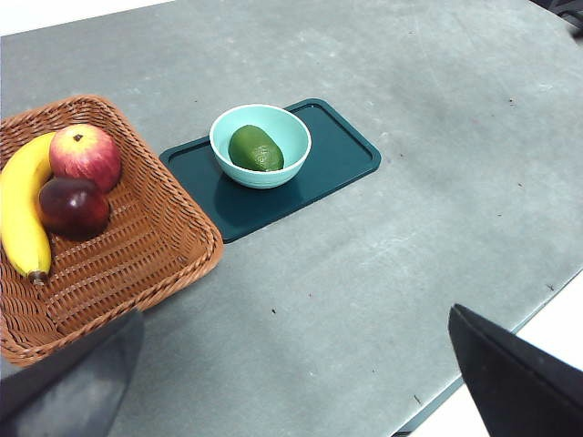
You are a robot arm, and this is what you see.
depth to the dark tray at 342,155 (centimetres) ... 57.0
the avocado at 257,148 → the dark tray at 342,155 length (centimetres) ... 13.2
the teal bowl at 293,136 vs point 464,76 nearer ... teal bowl at 293,136
